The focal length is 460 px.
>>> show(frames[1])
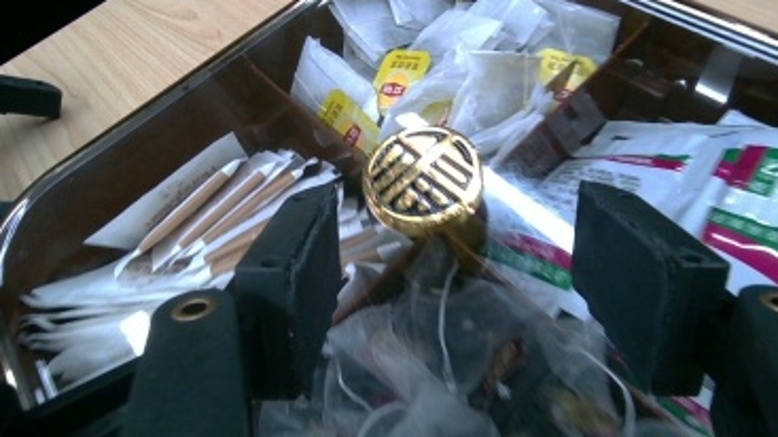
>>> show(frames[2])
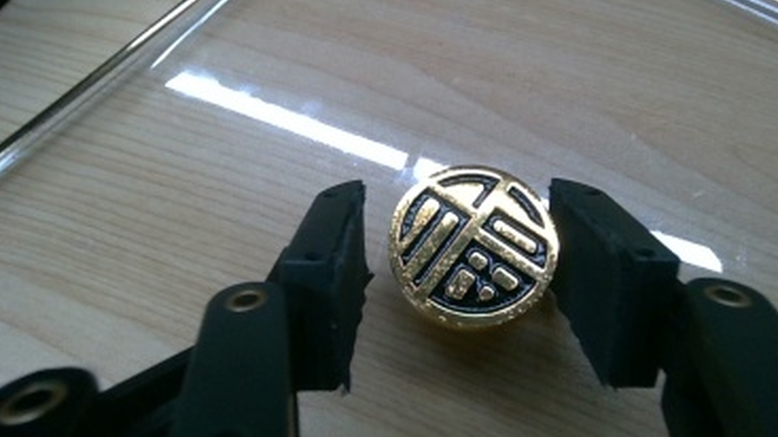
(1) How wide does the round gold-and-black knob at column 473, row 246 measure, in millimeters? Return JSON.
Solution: {"answer_mm": 30}
